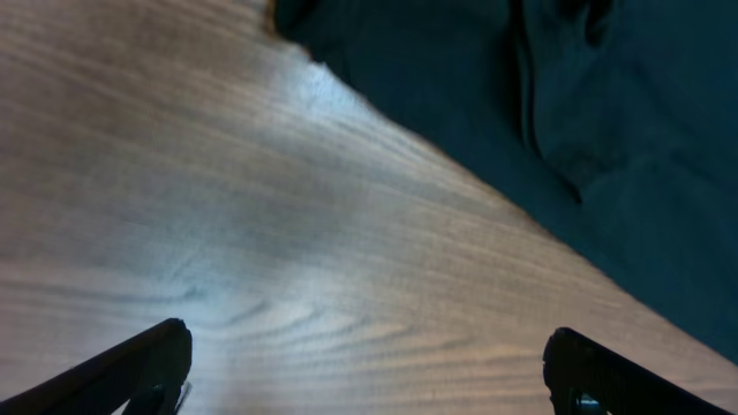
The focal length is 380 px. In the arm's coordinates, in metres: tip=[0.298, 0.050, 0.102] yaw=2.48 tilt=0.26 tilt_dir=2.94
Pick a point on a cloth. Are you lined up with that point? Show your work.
Cloth: at (570, 92)
Where the gripper would land: (319, 202)
Error right in the picture ≈ 0.137 m
Error up in the picture ≈ 0.057 m
Picture right, in the arm's axes = (cos(yaw), sin(yaw)) = (cos(2.48), sin(2.48)) = (-0.789, 0.614)
Picture up, in the arm's axes = (-sin(yaw), cos(yaw)) = (-0.614, -0.789)
Move = error right × picture right + error up × picture up = 0.137 × (-0.789, 0.614) + 0.057 × (-0.614, -0.789) = (-0.143, 0.039) m
Goal = tip + move = (0.298, 0.050) + (-0.143, 0.039) = (0.155, 0.089) m
Length of the move = √((-0.143)² + 0.039²) = 0.148 m
Lined up (within 0.02 m)? 0.148 ≥ 0.02, so no
